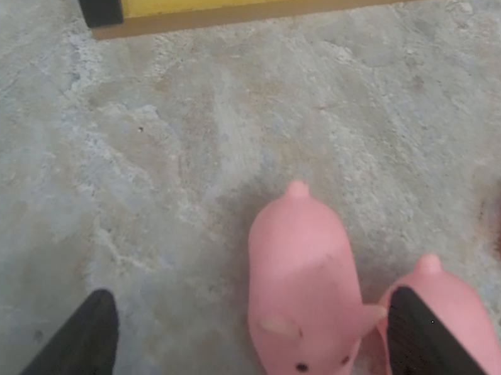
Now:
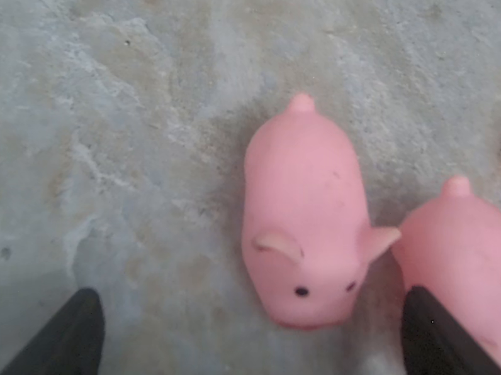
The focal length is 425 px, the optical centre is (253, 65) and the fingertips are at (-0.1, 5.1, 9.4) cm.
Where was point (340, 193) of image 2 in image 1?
[333, 274]
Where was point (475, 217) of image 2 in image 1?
[445, 293]
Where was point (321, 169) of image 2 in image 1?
[316, 252]
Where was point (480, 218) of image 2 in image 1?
[449, 295]
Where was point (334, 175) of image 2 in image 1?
[328, 257]
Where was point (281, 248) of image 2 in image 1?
[282, 330]
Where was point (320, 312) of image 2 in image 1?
out of view
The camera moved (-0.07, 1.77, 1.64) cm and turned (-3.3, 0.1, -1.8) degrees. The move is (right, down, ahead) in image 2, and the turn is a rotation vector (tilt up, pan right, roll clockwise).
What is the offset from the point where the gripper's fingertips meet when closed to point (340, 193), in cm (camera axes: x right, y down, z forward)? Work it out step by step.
In image 1: (333, 274)
Lens distortion: small, but non-square pixels can throw off triangulation
Depth by eye ~ 9.8 cm
Right of the camera ~ 2.0 cm
Down from the camera ~ 2.7 cm
From the fingertips = (right, down, depth) - fingertips = (2.0, 2.7, 9.8) - (-0.1, 5.1, 9.4) = (2.1, -2.4, 0.4) cm
Would the fingertips close on that exact spot? no
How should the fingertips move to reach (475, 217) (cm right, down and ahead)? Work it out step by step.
In image 1: (445, 293)
Lens distortion: small, but non-square pixels can throw off triangulation
Depth by eye ~ 10.2 cm
Right of the camera ~ 5.3 cm
Down from the camera ~ 3.4 cm
From the fingertips = (right, down, depth) - fingertips = (5.3, 3.4, 10.2) - (-0.1, 5.1, 9.4) = (5.4, -1.7, 0.8) cm
Would the fingertips close on that exact spot? no
